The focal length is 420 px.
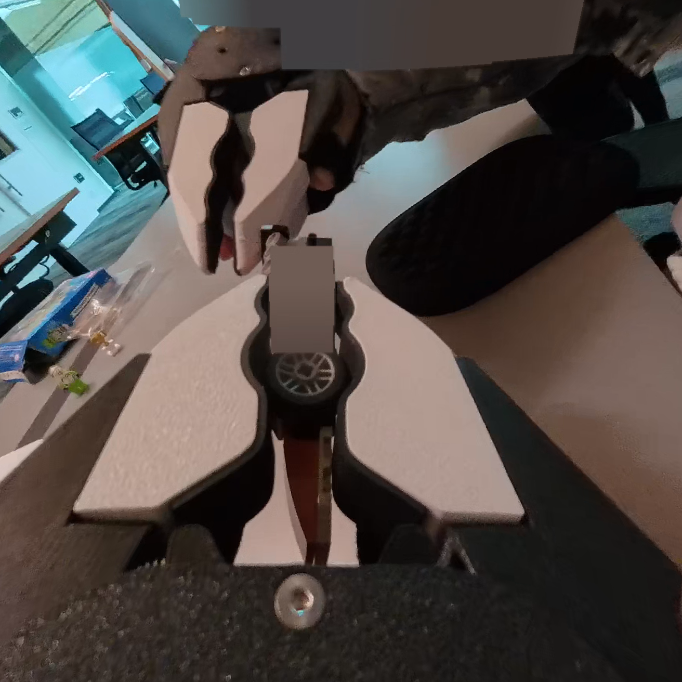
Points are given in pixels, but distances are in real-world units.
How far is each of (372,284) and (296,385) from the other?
10.14 inches

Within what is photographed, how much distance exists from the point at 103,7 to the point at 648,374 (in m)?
6.007

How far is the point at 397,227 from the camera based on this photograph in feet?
1.135

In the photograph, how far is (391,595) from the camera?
53mm

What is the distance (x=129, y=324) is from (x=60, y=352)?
154 millimetres

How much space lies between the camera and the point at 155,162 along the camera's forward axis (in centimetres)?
310.8

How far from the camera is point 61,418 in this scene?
0.454 meters

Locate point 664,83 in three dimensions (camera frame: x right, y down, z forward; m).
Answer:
(1.107, -0.896, 1.483)

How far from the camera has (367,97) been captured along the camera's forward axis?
0.254 metres

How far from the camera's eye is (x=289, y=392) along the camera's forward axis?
0.096m

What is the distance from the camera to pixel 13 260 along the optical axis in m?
2.161

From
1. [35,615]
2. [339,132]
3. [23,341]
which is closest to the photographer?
[35,615]

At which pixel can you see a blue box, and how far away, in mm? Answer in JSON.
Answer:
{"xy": [62, 316], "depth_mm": 591}

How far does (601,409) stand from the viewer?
0.670 feet

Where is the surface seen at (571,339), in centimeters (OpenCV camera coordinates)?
(12.1, -0.2, 23.3)

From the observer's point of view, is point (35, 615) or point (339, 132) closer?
point (35, 615)

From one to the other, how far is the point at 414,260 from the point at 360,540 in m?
0.189
